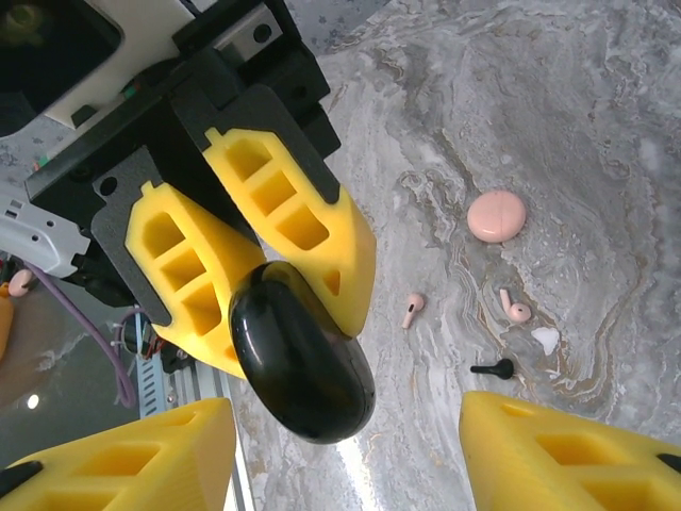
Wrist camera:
- Tell me the sideways offset of the round pink disc at pixel (497, 212) relative to the end effector.
- Measured left/right from the fingertips, the round pink disc at pixel (497, 212) sits 13.6 centimetres right.
- How far apart sideways are the gripper tips and the glossy black oval charging case at pixel (309, 372), and in what direction?
- The lateral move that lines the hand up with the glossy black oval charging case at pixel (309, 372) is 0.8 centimetres left.
- Given the wrist camera frame, should the end effector be moved up or down to point directly at the glossy black oval charging case at pixel (309, 372)?
- For the jaws to point directly at the glossy black oval charging case at pixel (309, 372), the camera frame direction is up.
- From the fingertips, how far forward (along the gripper axis) is the round pink disc at pixel (497, 212)?
- Projected onto the approach axis, the distance from the fingertips to the round pink disc at pixel (497, 212) comes to 27.5 centimetres.
